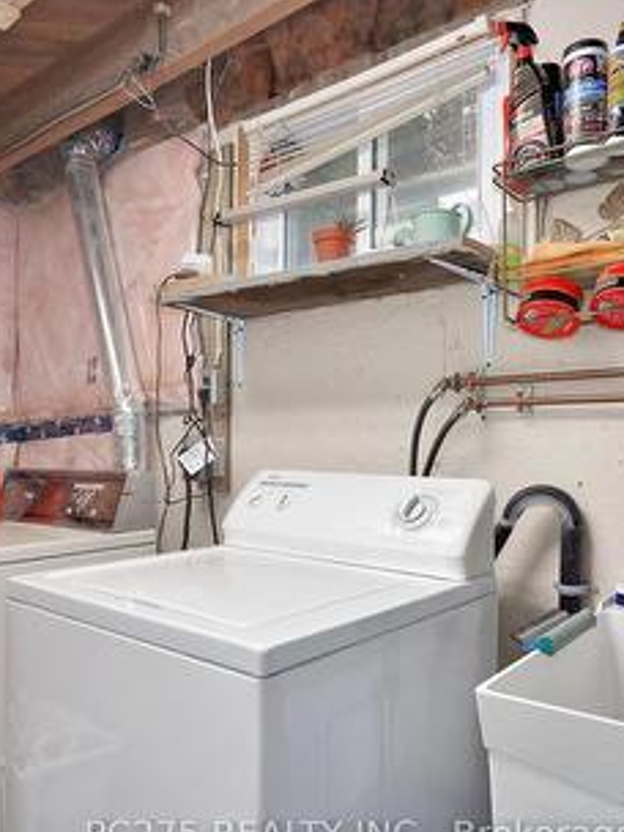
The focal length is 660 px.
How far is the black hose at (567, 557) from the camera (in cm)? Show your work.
Opposite edges: (556, 486), (556, 610)
Real size ≈ 25.5 cm
Apparent size = 610 - 486 = 124 px
Distance = focal length * real size / apparent size = 660 * 25.5 / 124 = 135.7 cm
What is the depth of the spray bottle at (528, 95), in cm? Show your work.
Opposite edges: (521, 20), (533, 164)
Real size ≈ 29.5 cm
Apparent size = sqrt((533 - 521)^2 + (164 - 20)^2) = 144 px
Distance = focal length * real size / apparent size = 660 * 29.5 / 144 = 135.2 cm
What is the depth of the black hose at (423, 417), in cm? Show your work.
Opposite edges: (448, 375), (409, 475)
Real size ≈ 26.3 cm
Apparent size = sqrt((448 - 409)^2 + (475 - 375)^2) = 107 px
Distance = focal length * real size / apparent size = 660 * 26.3 / 107 = 162.2 cm
